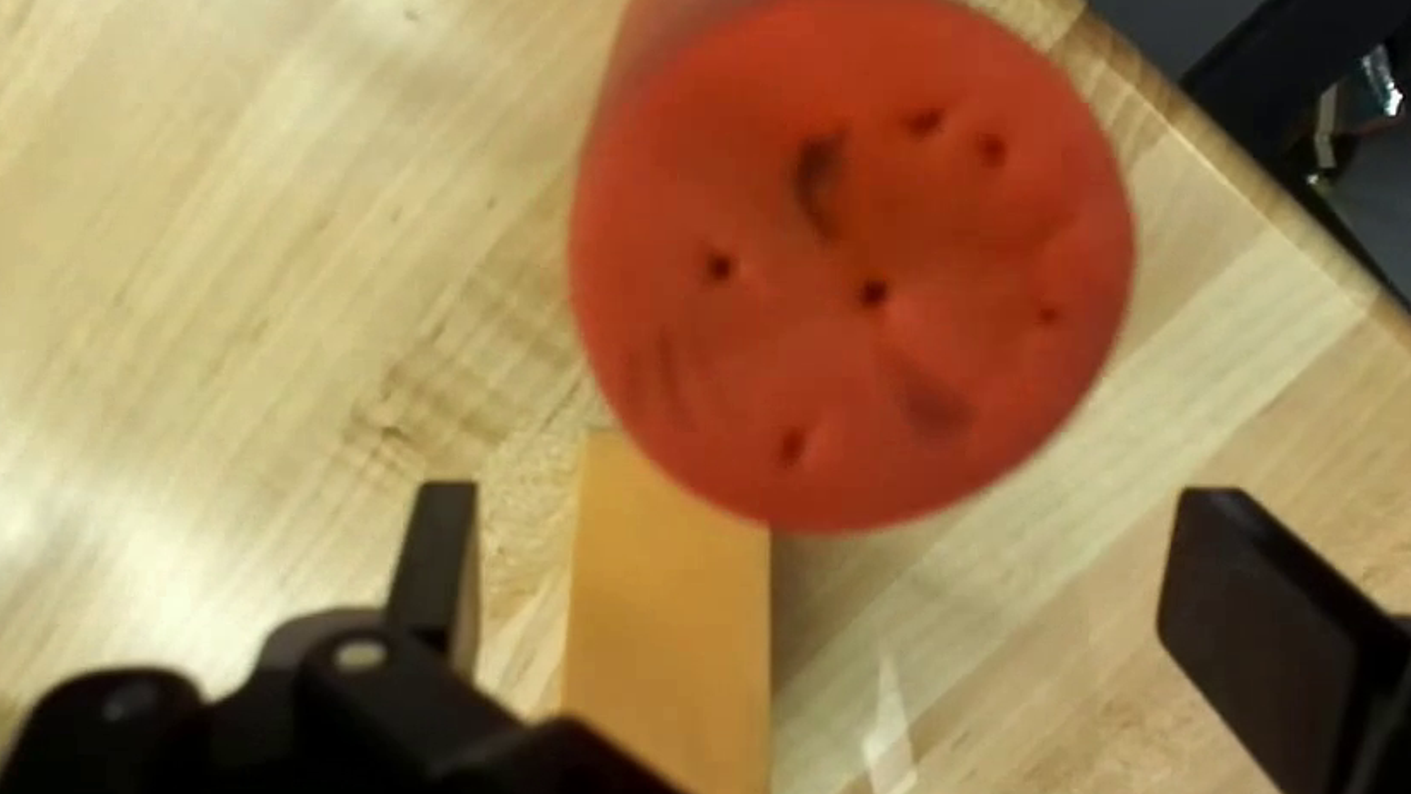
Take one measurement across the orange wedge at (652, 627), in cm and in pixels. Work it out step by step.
Real size ~ 3.8 cm
Endpoints: (565, 626), (771, 630)
Size in pixels = sqrt((771 - 565)**2 + (630 - 626)**2) = 206 px
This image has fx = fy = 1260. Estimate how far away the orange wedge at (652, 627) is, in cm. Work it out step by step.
Distance from the camera = focal length * real size / size in pixels = 1260 * 3.8 / 206 = 23.2 cm
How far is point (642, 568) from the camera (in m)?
0.235
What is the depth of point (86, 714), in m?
0.102
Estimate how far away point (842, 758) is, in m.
0.272
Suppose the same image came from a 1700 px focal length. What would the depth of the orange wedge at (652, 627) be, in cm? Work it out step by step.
Distance from the camera = focal length * real size / size in pixels = 1700 * 3.8 / 206 = 31.4 cm
